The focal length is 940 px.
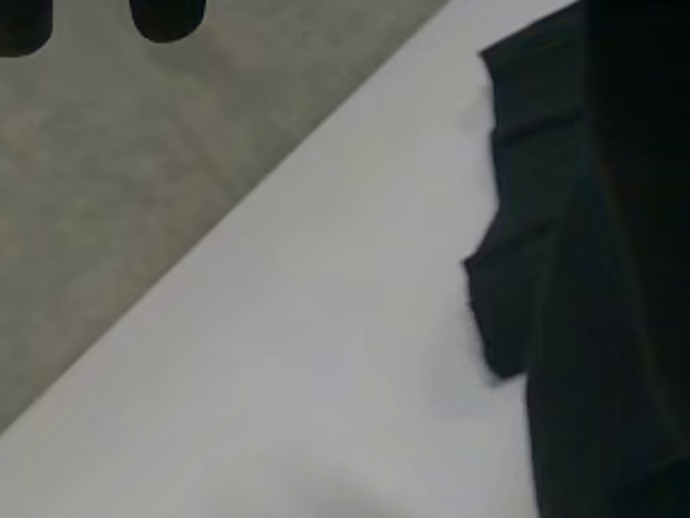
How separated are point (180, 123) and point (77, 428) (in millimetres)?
241

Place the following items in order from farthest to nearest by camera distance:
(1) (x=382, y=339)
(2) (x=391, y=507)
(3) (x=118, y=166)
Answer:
(3) (x=118, y=166)
(1) (x=382, y=339)
(2) (x=391, y=507)

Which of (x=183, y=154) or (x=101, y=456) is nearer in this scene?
(x=101, y=456)

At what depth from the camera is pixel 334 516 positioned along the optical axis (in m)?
0.352

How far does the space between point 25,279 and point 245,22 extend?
0.799 ft

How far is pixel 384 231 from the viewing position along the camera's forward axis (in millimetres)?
519

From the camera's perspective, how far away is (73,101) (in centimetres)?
64.3

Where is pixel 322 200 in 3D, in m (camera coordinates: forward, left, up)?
(0.604, 0.016, 0.036)

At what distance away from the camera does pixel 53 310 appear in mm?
647

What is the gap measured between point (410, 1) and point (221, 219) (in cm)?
22.3

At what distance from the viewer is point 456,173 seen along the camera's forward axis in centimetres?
52.7

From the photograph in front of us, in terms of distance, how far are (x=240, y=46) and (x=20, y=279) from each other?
0.759 ft

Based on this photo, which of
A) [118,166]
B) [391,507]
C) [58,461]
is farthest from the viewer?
[118,166]

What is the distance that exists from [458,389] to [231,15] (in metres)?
0.413

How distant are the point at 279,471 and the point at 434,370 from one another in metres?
0.078

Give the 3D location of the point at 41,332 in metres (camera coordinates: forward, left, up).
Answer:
(0.644, 0.214, -0.051)

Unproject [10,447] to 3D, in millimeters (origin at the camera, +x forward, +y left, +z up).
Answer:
(599, 223, -125)

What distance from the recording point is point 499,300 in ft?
1.178

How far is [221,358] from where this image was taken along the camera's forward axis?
51.4 centimetres

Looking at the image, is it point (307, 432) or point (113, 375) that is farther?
point (113, 375)

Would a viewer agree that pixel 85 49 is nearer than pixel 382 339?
No

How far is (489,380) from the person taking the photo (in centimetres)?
36.3

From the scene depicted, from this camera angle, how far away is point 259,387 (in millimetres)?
463
